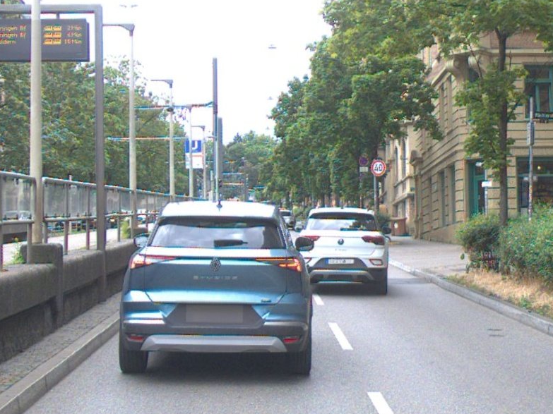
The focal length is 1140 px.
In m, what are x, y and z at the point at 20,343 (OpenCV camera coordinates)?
(-2.38, 1.21, 10.85)

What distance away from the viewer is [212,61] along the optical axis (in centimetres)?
7376

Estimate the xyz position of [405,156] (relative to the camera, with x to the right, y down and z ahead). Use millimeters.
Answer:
(7028, -2582, 61585)

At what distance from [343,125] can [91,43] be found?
98.8 ft

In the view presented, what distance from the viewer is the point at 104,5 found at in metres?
16.6

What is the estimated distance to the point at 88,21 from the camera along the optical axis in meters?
16.4

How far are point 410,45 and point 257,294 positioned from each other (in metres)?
12.0

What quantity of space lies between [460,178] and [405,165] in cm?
1797

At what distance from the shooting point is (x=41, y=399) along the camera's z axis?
9.11 m

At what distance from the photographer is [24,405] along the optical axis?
28.0 feet

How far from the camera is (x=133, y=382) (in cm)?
1011

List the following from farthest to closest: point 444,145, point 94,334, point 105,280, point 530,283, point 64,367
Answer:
1. point 444,145
2. point 530,283
3. point 105,280
4. point 94,334
5. point 64,367

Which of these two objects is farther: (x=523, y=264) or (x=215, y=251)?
(x=523, y=264)

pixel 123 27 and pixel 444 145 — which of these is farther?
pixel 444 145

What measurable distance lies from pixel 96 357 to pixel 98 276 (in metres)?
3.63

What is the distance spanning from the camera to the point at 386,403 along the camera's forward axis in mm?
9188

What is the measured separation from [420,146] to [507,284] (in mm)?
34736

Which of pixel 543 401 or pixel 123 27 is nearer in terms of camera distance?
pixel 543 401

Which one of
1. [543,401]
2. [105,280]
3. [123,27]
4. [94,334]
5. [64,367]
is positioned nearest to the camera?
[543,401]

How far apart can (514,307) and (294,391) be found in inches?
310

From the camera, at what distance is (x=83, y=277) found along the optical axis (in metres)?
14.2

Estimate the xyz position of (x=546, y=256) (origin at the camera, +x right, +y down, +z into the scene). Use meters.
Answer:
(3.98, 0.69, 16.53)

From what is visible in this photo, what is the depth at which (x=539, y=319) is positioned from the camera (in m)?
15.3
